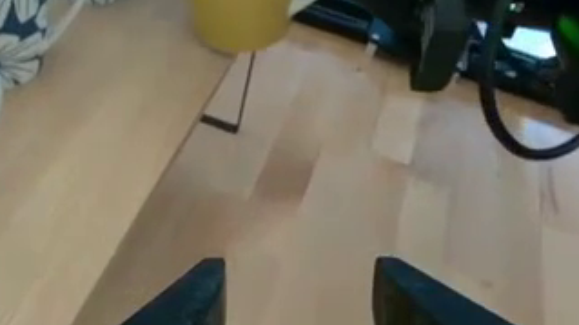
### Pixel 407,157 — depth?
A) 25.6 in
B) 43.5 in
A

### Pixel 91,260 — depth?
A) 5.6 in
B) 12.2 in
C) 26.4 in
B

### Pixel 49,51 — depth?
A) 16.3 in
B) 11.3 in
A

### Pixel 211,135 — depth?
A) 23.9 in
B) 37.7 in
A

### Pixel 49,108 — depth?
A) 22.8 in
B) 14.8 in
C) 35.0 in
B

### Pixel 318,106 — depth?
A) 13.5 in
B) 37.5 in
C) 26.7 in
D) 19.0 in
C

